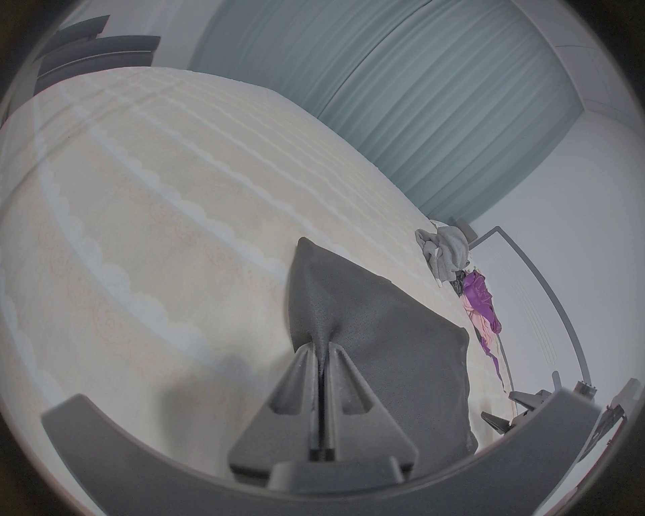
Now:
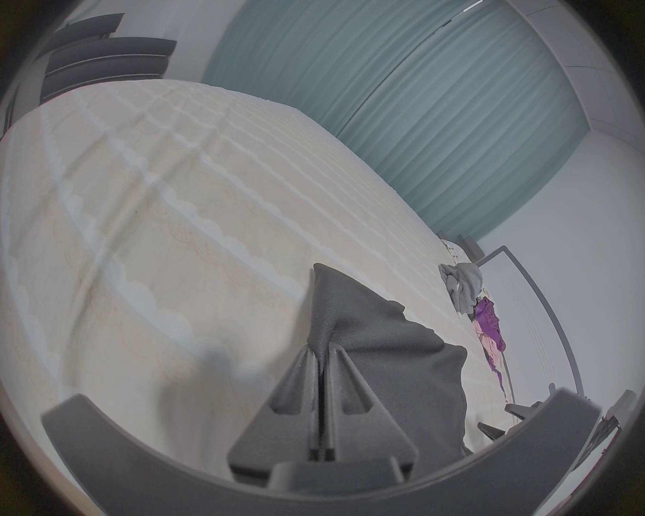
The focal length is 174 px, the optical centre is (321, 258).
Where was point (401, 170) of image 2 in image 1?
[385, 149]
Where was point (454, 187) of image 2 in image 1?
[442, 166]
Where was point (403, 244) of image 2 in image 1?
[360, 195]
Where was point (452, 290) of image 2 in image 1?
[429, 254]
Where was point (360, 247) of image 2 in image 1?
[275, 171]
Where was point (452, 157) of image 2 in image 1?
[438, 135]
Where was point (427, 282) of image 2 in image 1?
[388, 234]
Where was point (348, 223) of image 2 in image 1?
[271, 154]
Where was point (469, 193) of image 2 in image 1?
[458, 173]
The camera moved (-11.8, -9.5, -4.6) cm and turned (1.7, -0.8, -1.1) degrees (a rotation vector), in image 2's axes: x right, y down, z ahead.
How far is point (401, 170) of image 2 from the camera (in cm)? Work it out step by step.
In image 1: (385, 149)
Lens distortion: too large to triangulate
Estimated depth ≈ 129.2 cm
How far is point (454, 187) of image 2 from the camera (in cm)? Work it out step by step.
In image 1: (442, 166)
Lens distortion: too large to triangulate
Estimated depth ≈ 124.2 cm
